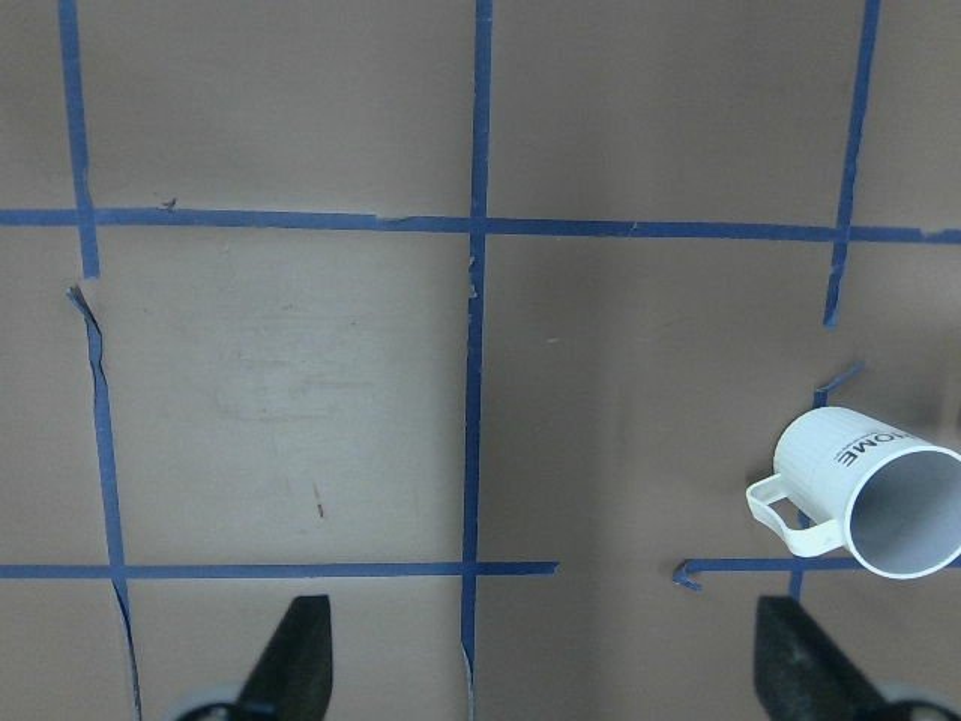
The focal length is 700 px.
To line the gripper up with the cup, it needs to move 248 millimeters right.
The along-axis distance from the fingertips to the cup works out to 300 millimeters.
